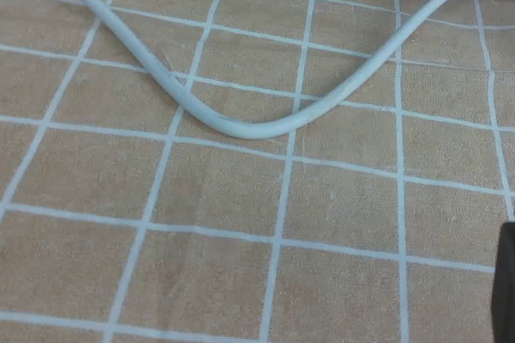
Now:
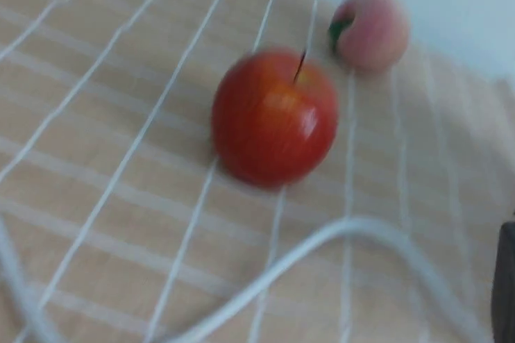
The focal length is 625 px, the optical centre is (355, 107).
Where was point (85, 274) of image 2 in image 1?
[221, 59]
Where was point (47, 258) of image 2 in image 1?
[181, 50]
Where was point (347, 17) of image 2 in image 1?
out of view
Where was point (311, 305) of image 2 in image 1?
[450, 57]
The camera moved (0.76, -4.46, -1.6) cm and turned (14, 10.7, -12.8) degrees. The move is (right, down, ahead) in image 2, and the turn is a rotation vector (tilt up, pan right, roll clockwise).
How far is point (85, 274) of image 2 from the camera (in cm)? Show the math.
Match in image 1: (221, 59)
Lens distortion: small
With the camera's turn undone = (221, 59) rotated by (-14, -10.7, 12.8) degrees = (89, 169)
Parallax in y = 169 - 274 = -105 px
Pixels from centre = 169 - 107 = 62 px
Depth = (focal length · move down - pixels from centre · move ahead) / parallax = (625 · (-4.46) - 62 · (-1.6)) / (-105) = (-2787.5 - (-99.2)) / (-105) = -2688.3 / (-105) = 25.6 cm
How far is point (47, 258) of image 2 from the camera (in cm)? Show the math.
Match in image 1: (181, 50)
Lens distortion: small
With the camera's turn undone = (181, 50) rotated by (-14, -10.7, 12.8) degrees = (48, 150)
Parallax in y = 150 - 258 = -108 px
Pixels from centre = 150 - 107 = 43 px
Depth = (focal length · move down - pixels from centre · move ahead) / parallax = (625 · (-4.46) - 43 · (-1.6)) / (-108) = (-2787.5 - (-68.8)) / (-108) = -2718.7 / (-108) = 25.2 cm
